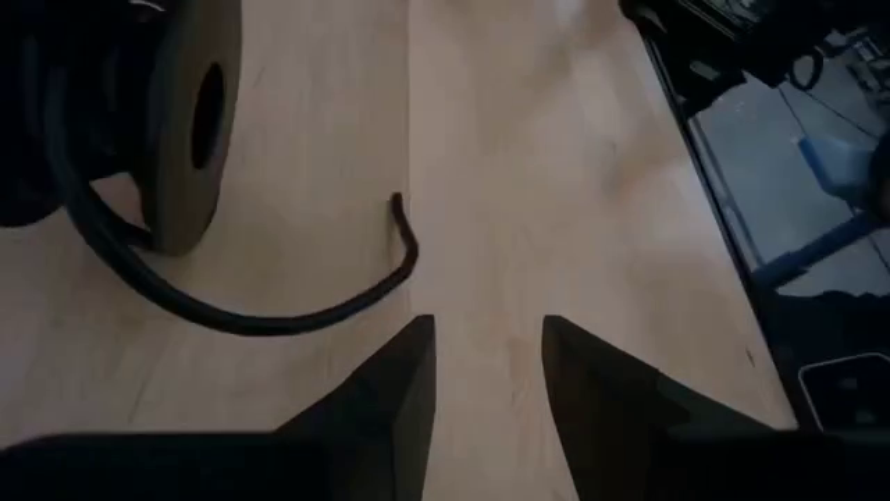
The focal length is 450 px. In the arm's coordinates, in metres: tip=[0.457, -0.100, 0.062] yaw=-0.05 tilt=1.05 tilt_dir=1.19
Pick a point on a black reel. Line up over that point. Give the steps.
Black reel: pixel (121, 67)
Where the gripper would land: (398, 395)
Offset right in the picture ≈ -0.087 m
Offset up in the picture ≈ 0.028 m
Picture right, in the arm's axes = (cos(yaw), sin(yaw)) = (cos(-0.05), sin(-0.05)) = (0.999, -0.050)
Picture up, in the arm's axes = (-sin(yaw), cos(yaw)) = (0.050, 0.999)
Move = offset right · picture right + offset up · picture up = -0.087 · (0.999, -0.050) + 0.028 · (0.050, 0.999) = (-0.086, 0.032) m
New position = tip + move = (0.457, -0.100) + (-0.086, 0.032) = (0.371, -0.068) m
Length of the move = √((-0.086)² + 0.032²) = 0.092 m
Lined up already (within 0.02 m)? 0.092 ≥ 0.02, so no
